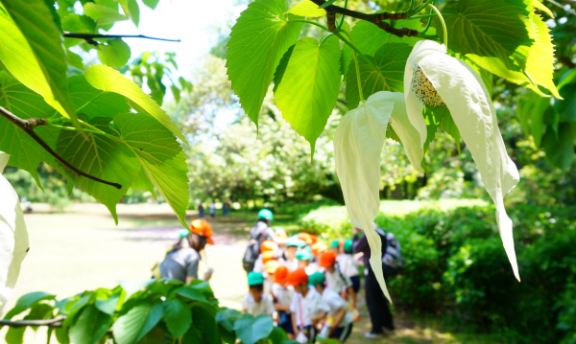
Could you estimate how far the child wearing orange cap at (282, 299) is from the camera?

About 469.5 cm.

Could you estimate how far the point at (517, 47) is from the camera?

About 101.3 cm.

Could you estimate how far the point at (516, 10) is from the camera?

About 99.8 cm.

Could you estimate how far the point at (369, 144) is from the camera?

About 88.8 cm.

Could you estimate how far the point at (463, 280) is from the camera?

About 493.7 cm.

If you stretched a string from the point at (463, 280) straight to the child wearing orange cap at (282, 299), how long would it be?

About 196.5 cm.

